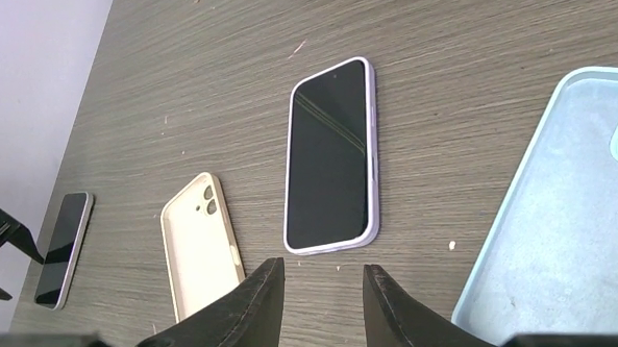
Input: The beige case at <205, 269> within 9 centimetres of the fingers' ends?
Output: no
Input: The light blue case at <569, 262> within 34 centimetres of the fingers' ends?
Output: yes
